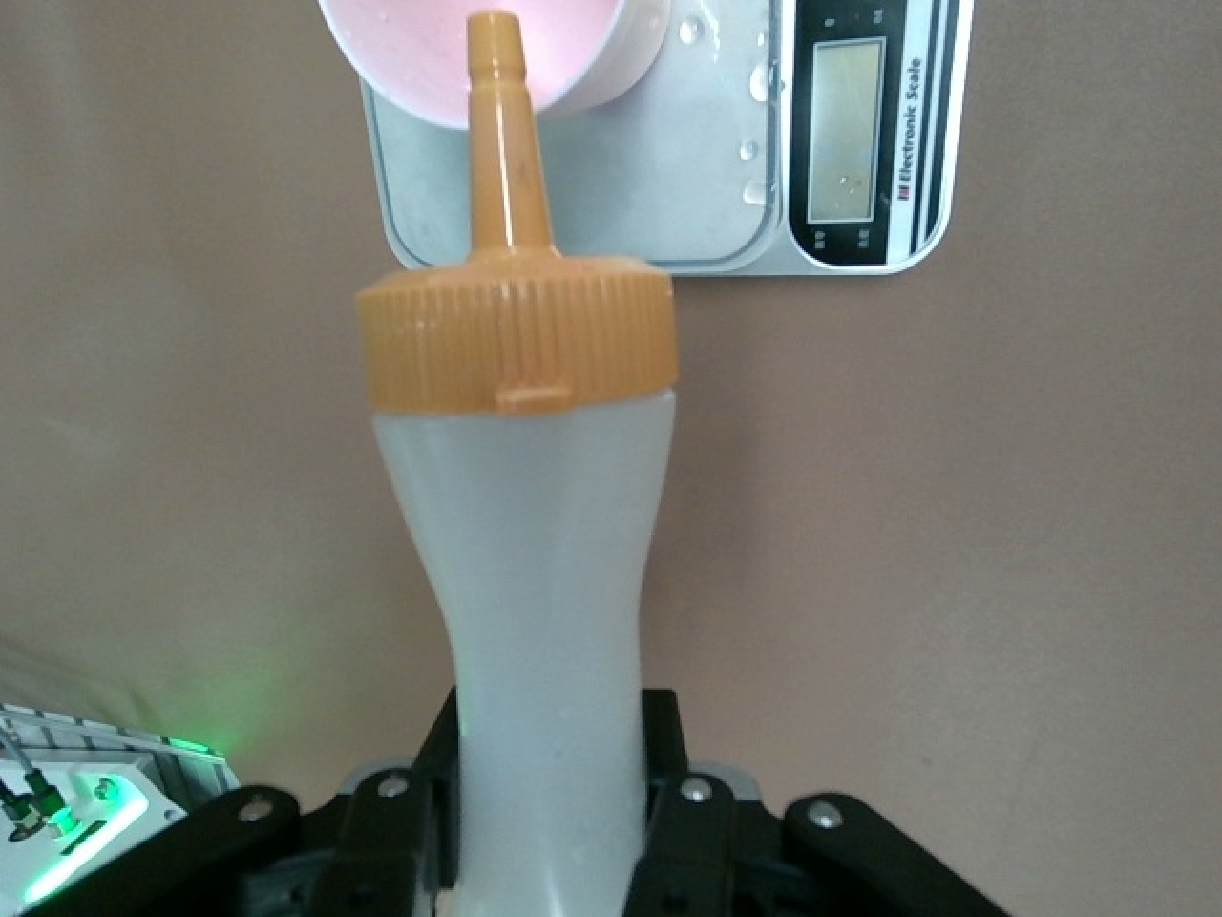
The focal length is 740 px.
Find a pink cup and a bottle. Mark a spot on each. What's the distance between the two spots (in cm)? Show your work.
Pink cup: pixel (426, 48), depth ≈ 18.0 cm
Bottle: pixel (524, 363), depth ≈ 10.1 cm
Gap across the image ≈ 9.5 cm
Depth gap = 18.0 − 10.1 = 7.9 cm
Total distance = √(gap across the image² + depth gap²) = √(9.5² + 7.9²) = 12.4 cm
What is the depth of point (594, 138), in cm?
24.5
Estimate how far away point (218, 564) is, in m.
0.427
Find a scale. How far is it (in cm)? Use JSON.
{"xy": [783, 142], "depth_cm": 24.3}
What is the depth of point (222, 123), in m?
0.317
